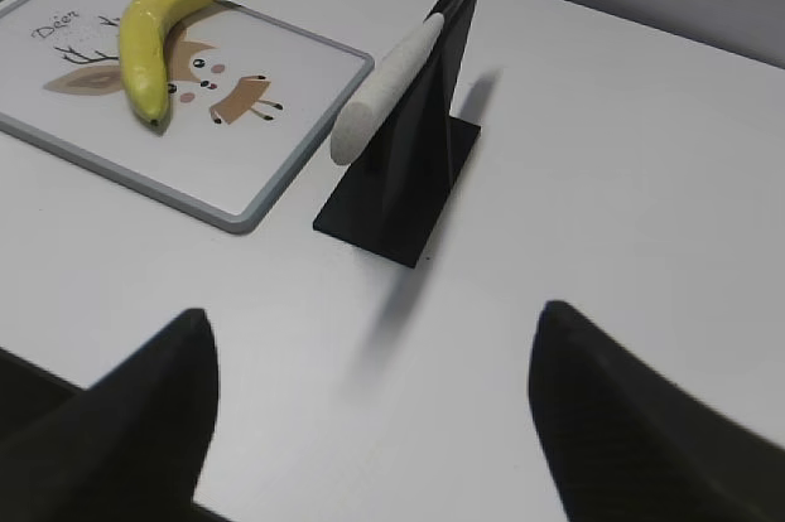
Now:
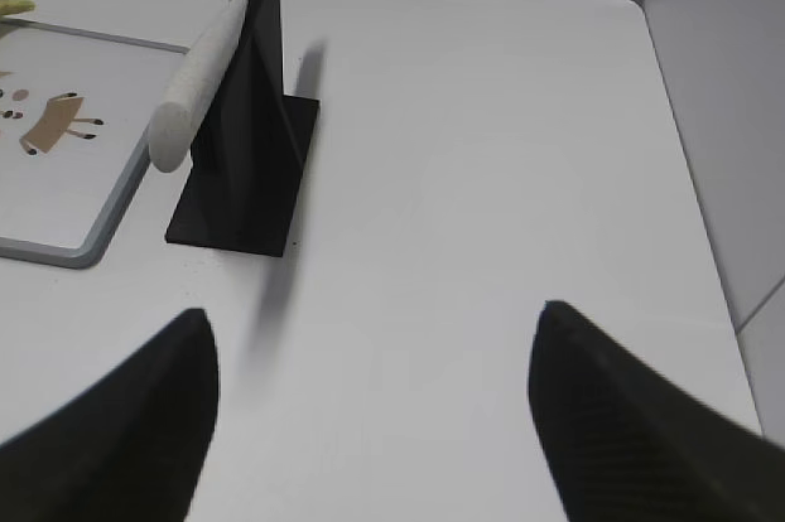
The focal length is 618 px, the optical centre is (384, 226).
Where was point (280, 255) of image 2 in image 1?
[413, 266]
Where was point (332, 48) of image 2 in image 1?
[503, 79]
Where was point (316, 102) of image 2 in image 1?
[477, 128]
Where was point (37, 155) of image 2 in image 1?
[220, 125]
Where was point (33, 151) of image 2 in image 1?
[218, 121]
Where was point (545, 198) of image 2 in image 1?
[697, 276]
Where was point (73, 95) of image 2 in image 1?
[262, 78]
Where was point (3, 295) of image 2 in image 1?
[166, 241]
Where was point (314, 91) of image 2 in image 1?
[478, 117]
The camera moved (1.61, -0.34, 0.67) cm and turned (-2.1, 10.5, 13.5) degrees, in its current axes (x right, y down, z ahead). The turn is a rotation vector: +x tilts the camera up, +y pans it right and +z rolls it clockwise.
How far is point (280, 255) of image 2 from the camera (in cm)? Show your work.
Same point in image 1: (413, 266)
Lens distortion: small
With the camera's turn undone = (413, 266) rotated by (2.1, -10.5, -13.5) degrees = (306, 249)
Shift in x = 306 - 280 = 26 px
Pixels from centre = 306 - 384 = -78 px
Depth = (focal length · move right - pixels from centre · move ahead) / shift = (618 · 1.61 - (-78) · 0.67) / 26 = (994.98 - (-52.26)) / 26 = 1047.24 / 26 = 40.3 cm
